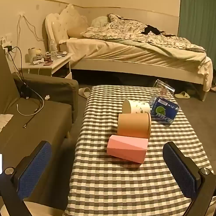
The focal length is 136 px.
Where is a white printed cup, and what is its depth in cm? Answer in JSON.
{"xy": [135, 107], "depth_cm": 42.8}
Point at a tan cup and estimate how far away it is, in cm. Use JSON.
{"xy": [134, 125], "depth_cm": 34.6}
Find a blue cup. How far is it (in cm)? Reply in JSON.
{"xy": [164, 110], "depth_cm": 43.8}
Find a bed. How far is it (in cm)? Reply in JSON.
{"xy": [134, 48], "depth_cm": 138.6}
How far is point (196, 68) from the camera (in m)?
1.337
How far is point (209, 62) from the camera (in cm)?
126.4
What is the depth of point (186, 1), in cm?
193.5
